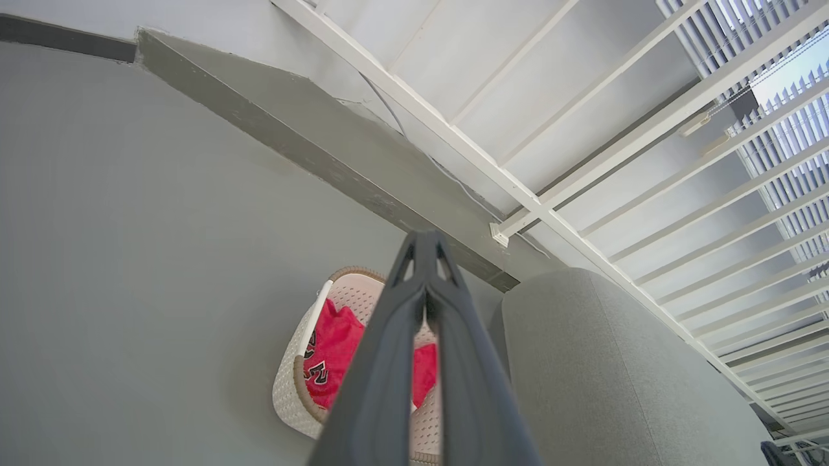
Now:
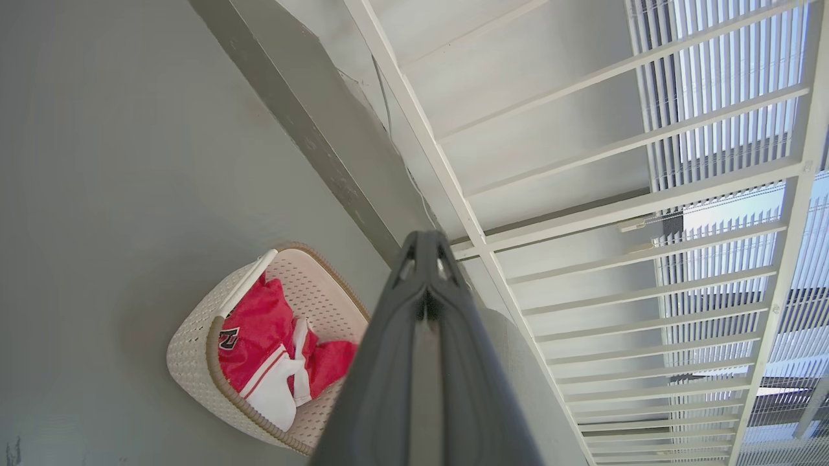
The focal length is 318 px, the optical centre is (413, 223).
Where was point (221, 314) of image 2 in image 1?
[299, 353]
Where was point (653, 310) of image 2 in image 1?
[758, 206]
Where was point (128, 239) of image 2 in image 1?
[209, 314]
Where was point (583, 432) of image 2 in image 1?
[727, 363]
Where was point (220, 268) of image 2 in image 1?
[294, 314]
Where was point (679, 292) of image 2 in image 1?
[781, 176]
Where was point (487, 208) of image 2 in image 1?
[530, 167]
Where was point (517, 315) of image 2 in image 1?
[605, 265]
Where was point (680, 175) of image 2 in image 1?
[728, 47]
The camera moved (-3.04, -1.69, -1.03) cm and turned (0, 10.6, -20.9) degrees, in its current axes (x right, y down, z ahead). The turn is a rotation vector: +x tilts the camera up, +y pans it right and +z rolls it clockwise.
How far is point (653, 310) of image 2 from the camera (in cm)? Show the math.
Same point in image 1: (758, 206)
Lens distortion: too large to triangulate
Depth ≈ 115.9 cm
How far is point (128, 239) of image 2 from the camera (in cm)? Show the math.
Same point in image 1: (209, 314)
Lens distortion: too large to triangulate
Depth ≈ 39.1 cm
